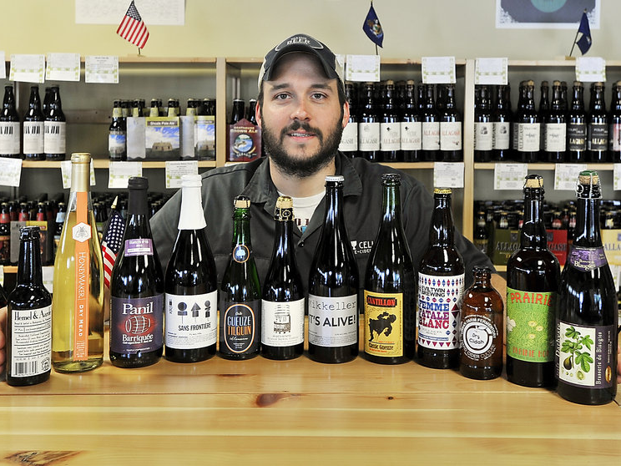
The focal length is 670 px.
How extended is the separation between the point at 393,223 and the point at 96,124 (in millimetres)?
2415

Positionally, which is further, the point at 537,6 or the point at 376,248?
the point at 537,6

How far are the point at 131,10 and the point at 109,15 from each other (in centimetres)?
36

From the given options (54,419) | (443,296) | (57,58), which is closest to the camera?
(54,419)

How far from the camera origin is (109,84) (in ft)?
10.4

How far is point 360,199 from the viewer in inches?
73.1

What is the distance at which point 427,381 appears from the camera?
38.8 inches

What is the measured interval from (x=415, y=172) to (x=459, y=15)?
76cm

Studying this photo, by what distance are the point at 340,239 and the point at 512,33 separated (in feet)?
7.93

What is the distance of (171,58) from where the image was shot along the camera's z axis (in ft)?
9.19

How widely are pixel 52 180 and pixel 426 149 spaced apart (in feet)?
5.77

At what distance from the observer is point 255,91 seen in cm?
319

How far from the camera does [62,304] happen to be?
40.6 inches

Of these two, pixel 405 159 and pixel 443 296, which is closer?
pixel 443 296

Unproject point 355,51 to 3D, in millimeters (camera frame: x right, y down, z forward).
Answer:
(209, -849, 3147)

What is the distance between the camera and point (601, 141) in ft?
9.43

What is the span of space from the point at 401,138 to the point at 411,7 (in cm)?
74

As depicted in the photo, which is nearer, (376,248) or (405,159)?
(376,248)

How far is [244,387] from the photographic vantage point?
0.96 m

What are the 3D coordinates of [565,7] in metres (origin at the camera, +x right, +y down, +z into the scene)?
(1.18, -1.05, 3.13)

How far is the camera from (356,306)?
1064 millimetres

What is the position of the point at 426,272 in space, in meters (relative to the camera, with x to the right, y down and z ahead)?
(0.18, 0.06, 1.03)

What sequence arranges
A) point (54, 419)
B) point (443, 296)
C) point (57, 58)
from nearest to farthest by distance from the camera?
1. point (54, 419)
2. point (443, 296)
3. point (57, 58)
